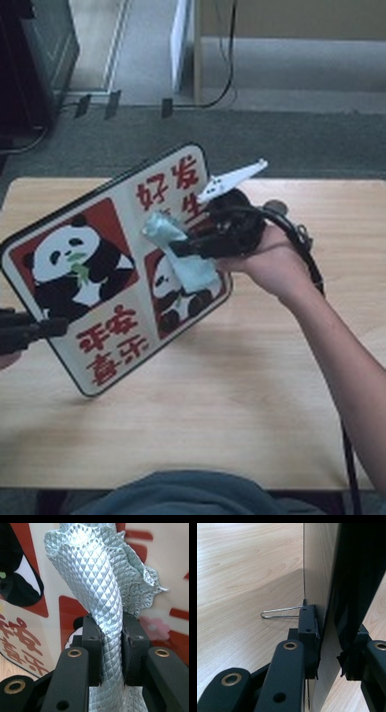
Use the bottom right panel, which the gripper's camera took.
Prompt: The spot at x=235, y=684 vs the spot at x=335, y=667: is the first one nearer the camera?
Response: Yes

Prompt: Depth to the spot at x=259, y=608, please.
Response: I'd estimate 29.1 centimetres.

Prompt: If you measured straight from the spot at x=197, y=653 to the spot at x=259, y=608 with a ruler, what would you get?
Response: Approximately 11.1 centimetres.

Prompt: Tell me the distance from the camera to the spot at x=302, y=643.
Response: Somewhere near 8.1 centimetres.

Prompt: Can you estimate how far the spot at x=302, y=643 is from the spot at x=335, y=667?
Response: Around 2.1 centimetres, point to point.

